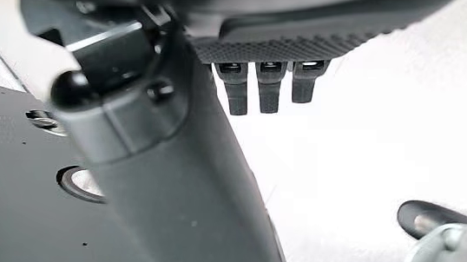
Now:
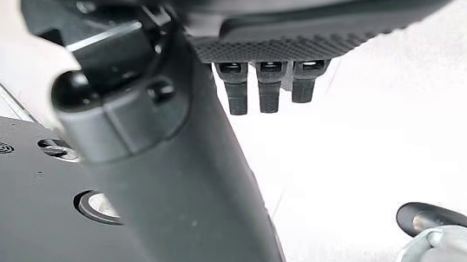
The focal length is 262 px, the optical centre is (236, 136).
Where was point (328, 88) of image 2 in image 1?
[334, 71]
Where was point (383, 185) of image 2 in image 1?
[384, 180]
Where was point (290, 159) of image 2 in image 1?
[287, 146]
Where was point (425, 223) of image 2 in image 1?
[428, 223]
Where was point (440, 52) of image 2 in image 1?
[461, 38]
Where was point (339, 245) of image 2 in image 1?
[332, 241]
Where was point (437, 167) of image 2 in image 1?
[446, 164]
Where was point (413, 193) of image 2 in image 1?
[417, 191]
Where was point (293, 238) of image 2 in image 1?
[284, 230]
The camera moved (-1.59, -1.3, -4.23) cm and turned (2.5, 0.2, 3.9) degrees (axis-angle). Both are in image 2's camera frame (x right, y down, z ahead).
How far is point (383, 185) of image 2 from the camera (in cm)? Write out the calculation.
In image 1: (384, 180)
Lens distortion: small
With the camera's turn undone = (384, 180) rotated by (-2.5, -0.2, -3.9) degrees = (387, 182)
Parallax in x = 387 − 383 = 4 px, too small to triangulate
Estimated depth ≈ 50.7 cm
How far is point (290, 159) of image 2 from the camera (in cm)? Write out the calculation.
In image 1: (287, 146)
Lens distortion: small
With the camera's turn undone = (287, 146) rotated by (-2.5, -0.2, -3.9) degrees = (287, 154)
Parallax in y = 154 − 159 = -5 px, too small to triangulate
Estimated depth ≈ 60.5 cm
